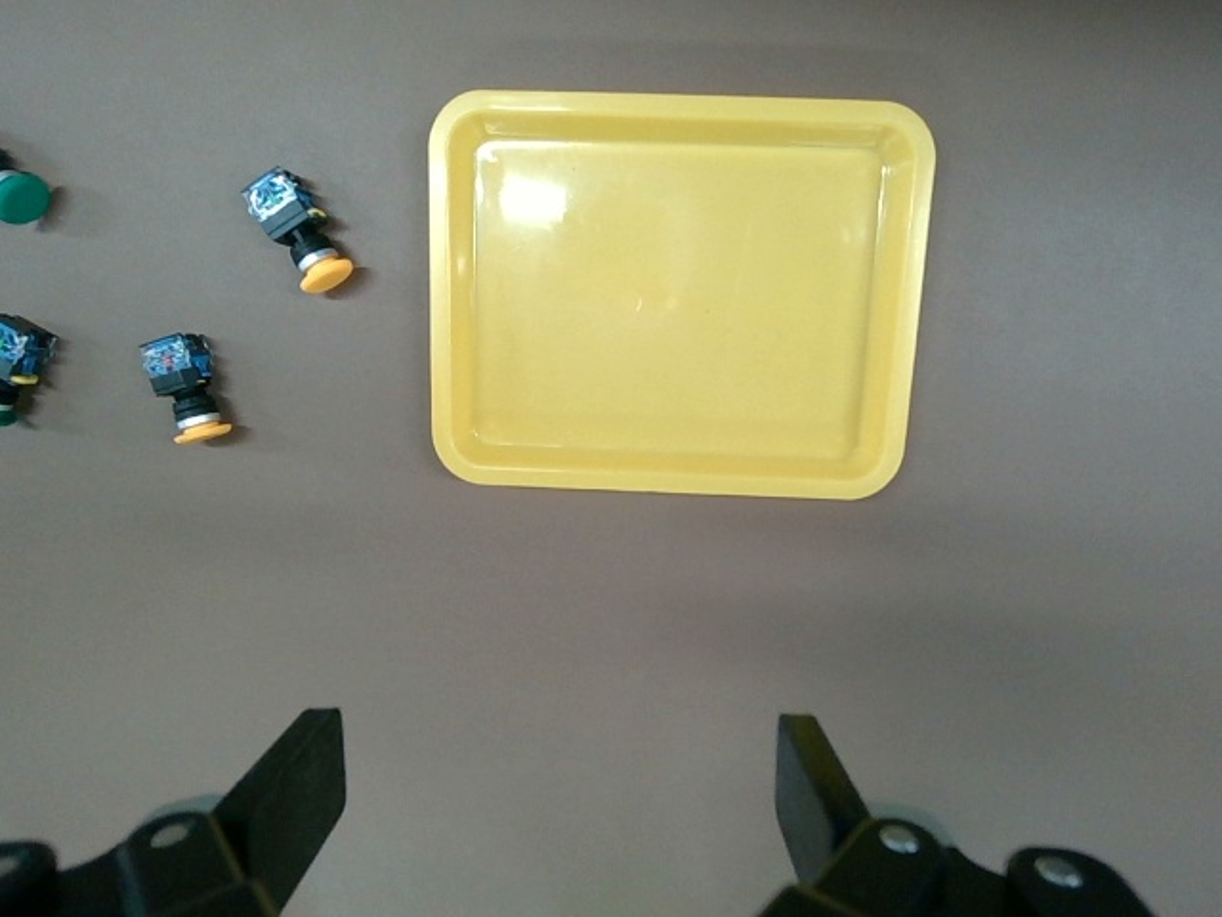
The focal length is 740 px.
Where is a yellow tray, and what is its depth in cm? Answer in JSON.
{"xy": [676, 277], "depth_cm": 52.7}
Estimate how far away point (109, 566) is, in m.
0.586
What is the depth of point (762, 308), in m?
0.529
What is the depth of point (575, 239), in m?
0.524
